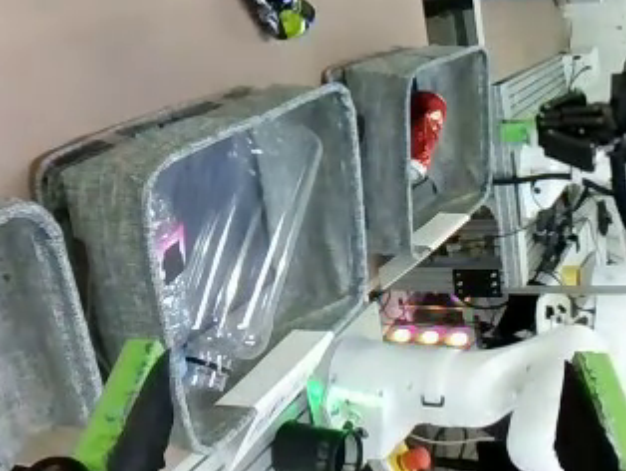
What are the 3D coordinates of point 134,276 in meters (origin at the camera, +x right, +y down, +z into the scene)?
(-0.112, 0.026, 0.444)

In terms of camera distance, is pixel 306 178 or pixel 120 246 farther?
pixel 306 178

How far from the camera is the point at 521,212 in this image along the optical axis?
1821 millimetres

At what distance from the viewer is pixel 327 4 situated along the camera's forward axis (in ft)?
2.624

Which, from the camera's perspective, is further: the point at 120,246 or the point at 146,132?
the point at 146,132

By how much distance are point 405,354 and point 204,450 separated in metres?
0.599

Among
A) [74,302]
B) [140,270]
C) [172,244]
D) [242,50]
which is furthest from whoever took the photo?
[242,50]

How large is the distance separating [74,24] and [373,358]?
0.712 meters

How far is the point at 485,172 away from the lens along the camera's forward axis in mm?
1023

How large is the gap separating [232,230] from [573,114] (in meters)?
0.346

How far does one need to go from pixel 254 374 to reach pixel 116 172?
237 millimetres

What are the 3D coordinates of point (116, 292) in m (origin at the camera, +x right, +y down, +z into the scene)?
(-0.127, 0.038, 0.458)

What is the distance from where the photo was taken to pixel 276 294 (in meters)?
0.704

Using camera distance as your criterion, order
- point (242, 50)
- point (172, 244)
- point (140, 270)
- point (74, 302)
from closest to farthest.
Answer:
point (74, 302)
point (140, 270)
point (172, 244)
point (242, 50)

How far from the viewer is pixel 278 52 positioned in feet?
2.353

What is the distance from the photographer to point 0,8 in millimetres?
443

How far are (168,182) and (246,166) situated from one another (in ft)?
0.331

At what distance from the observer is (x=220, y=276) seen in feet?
2.100

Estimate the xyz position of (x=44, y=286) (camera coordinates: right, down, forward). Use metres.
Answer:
(-0.147, 0.029, 0.379)

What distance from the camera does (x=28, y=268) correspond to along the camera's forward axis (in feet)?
1.244

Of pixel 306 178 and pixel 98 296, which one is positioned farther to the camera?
pixel 306 178

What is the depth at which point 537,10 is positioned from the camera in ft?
7.042

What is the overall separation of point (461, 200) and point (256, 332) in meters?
0.442
